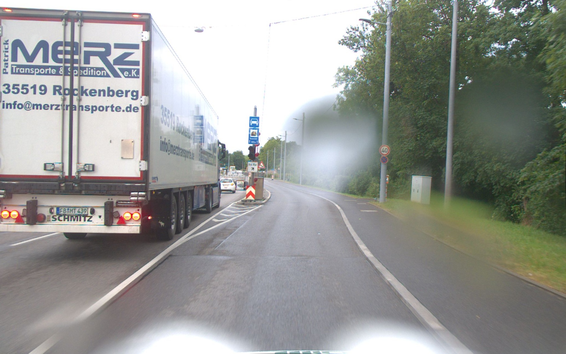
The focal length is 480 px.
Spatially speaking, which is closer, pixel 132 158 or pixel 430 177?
pixel 132 158

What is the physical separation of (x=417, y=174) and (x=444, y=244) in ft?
82.6

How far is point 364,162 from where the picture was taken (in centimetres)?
4780

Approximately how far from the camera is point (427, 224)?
49.1ft

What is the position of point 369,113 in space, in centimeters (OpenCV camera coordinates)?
(971, -692, 5663)

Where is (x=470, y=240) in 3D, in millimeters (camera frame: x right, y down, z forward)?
(4225, 1459, 10965)

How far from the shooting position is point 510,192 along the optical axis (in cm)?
2502

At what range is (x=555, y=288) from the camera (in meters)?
6.34

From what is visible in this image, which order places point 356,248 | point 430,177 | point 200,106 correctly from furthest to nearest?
1. point 430,177
2. point 200,106
3. point 356,248

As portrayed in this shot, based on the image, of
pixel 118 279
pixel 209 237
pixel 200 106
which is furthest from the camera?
pixel 200 106

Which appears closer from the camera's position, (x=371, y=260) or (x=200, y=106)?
(x=371, y=260)

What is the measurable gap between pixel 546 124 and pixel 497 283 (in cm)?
1861

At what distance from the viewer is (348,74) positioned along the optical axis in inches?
2156

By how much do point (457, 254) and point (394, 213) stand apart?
9.71 m

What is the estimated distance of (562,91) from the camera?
11.7 meters

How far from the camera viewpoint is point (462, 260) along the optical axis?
8679 millimetres

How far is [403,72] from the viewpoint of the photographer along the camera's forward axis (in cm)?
3229

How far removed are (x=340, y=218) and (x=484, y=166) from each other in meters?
12.1

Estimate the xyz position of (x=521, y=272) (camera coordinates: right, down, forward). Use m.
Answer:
(3.65, 1.47, 7.44)

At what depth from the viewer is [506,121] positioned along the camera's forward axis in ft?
83.1

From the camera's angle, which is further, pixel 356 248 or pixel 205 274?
pixel 356 248

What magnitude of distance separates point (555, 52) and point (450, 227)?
204 inches

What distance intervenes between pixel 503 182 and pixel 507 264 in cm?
1772
